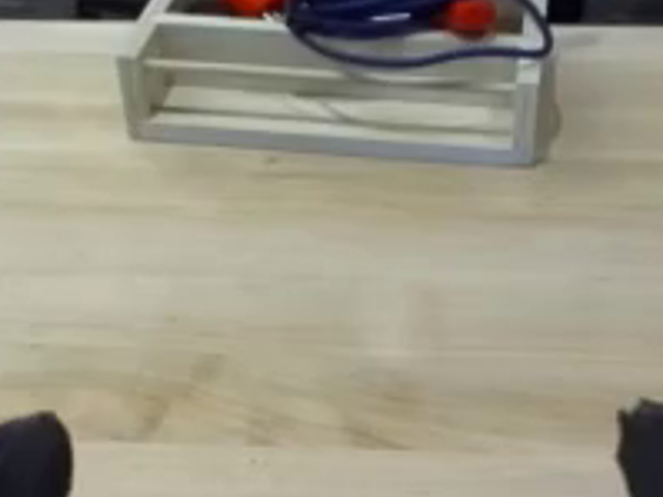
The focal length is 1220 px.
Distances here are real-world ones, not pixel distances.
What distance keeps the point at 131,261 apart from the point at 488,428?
0.535ft

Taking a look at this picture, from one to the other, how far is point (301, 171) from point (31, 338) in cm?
14.7

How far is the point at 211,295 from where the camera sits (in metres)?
0.466

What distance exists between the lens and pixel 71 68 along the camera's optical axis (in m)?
0.619

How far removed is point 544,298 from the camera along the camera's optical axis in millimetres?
460

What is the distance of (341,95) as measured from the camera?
1.834 ft

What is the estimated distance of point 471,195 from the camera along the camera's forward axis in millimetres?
519

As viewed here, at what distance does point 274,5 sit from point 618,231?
0.199 metres

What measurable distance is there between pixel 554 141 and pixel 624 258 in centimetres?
9.2

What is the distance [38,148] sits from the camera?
55.6 centimetres

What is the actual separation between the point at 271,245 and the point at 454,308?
0.083 m

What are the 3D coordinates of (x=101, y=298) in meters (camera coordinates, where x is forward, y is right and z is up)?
(0.465, -0.088, -0.019)

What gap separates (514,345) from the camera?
1.440 ft

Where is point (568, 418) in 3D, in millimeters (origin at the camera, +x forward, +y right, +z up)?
(407, 80, -58)

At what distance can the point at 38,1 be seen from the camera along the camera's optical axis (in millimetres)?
2774

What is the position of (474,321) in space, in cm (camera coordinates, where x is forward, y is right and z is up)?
(45.0, 5.3, -2.7)

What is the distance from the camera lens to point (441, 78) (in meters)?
0.530

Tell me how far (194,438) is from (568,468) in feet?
0.403
